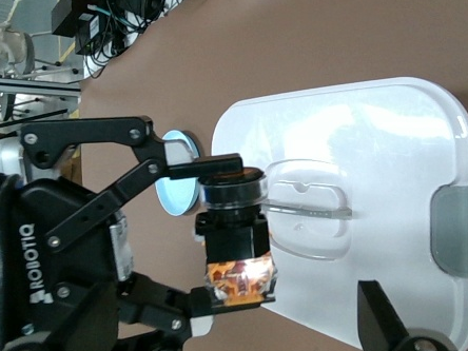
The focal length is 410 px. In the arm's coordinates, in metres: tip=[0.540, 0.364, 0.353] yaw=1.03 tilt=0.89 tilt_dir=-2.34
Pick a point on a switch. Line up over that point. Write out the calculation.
Switch: pixel (238, 255)
Going straight down, the gripper lands at: (457, 232)
Gap right in the image: about -0.050 m
Gap up in the image: about 0.000 m
Image right, in the arm's axes = (cos(yaw), sin(yaw)) = (cos(1.03), sin(1.03)) = (0.515, 0.857)
Image up, in the arm's axes = (-sin(yaw), cos(yaw)) = (-0.857, 0.515)
Move = gap right * image right + gap up * image up = -0.050 * (0.515, 0.857) + 0.000 * (-0.857, 0.515) = (-0.026, -0.043) m
New position = tip + move = (0.540, 0.364) + (-0.026, -0.043) = (0.514, 0.321) m
Length of the move = sqrt((-0.026)^2 + (-0.043)^2) = 0.050 m
Lined up already (within 0.02 m)? 0.050 >= 0.02, so no
